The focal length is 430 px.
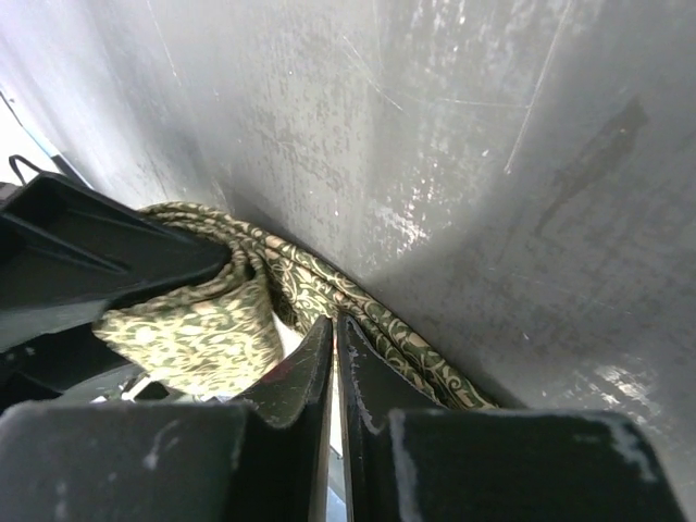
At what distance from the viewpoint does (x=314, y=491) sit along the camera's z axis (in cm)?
7.9

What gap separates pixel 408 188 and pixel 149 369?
0.121 meters

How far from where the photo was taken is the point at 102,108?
245 millimetres

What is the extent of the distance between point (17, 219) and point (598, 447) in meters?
0.182

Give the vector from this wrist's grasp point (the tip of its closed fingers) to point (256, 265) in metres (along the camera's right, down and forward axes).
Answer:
(-0.030, -0.020, 0.007)

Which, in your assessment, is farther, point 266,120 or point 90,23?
point 90,23

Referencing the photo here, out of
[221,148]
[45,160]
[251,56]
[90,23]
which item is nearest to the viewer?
[251,56]

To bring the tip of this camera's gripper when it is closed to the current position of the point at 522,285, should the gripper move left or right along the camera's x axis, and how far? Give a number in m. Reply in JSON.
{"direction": "right", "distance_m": 0.038}

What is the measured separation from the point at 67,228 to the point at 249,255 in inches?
2.82

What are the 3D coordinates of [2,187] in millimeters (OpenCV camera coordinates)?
(-133, -30, 162)

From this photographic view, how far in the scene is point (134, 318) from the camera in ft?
0.459

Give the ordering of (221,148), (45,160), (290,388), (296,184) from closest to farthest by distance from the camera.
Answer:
(290,388), (296,184), (221,148), (45,160)

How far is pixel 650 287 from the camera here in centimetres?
6.3

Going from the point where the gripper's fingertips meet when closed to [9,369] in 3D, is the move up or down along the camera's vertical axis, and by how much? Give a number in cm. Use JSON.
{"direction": "down", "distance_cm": 2.1}

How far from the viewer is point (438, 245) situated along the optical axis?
0.308 ft

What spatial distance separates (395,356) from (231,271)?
0.067 m

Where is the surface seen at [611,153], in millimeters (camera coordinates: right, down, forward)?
(35, -15, 56)

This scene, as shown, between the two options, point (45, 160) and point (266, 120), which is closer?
point (266, 120)

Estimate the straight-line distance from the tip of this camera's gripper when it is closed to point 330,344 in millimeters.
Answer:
30

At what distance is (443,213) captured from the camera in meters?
0.087

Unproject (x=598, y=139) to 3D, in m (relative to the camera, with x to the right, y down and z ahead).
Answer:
(0.034, -0.017, 0.057)

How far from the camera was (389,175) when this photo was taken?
0.093 m

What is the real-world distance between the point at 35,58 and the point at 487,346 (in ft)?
1.209

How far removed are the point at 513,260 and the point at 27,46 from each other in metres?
0.373

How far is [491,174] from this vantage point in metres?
0.073

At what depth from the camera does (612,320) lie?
0.235ft

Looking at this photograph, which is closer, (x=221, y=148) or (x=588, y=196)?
(x=588, y=196)
